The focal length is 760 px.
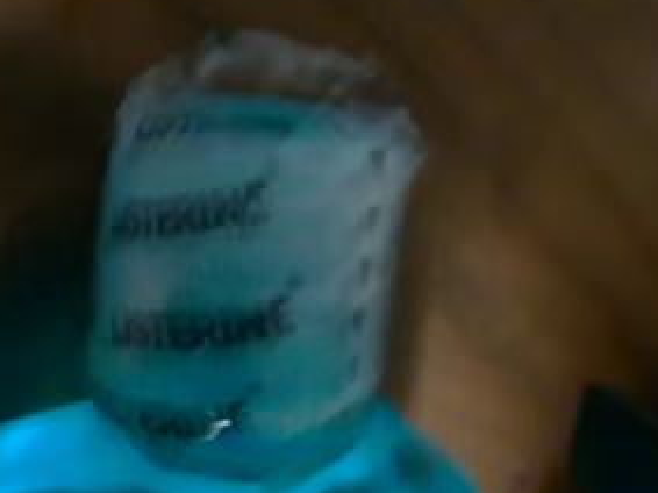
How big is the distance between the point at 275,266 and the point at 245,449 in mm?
21

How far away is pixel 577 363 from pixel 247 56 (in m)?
0.096

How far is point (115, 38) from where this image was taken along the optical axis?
92 mm

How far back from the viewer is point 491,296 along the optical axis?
14.2 cm

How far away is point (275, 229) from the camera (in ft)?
0.275

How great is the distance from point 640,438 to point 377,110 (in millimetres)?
55

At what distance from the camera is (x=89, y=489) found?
8.2 cm

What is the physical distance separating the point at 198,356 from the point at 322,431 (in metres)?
0.017

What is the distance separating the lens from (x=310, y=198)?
0.085 metres

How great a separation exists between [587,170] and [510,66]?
0.028 meters

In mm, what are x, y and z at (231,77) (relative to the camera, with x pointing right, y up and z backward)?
(-13, 23, -101)

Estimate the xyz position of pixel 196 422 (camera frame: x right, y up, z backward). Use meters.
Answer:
(-0.015, -0.020, -0.085)

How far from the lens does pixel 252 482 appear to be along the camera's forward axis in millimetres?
87

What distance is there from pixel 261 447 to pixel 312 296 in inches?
0.71

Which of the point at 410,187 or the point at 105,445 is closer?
the point at 105,445

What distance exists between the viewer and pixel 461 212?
0.430ft

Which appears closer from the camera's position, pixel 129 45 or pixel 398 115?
pixel 129 45

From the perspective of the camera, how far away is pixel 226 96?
0.332ft

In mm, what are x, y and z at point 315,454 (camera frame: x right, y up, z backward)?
(-2, -24, -91)

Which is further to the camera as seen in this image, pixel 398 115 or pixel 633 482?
pixel 398 115

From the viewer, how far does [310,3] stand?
0.104 metres
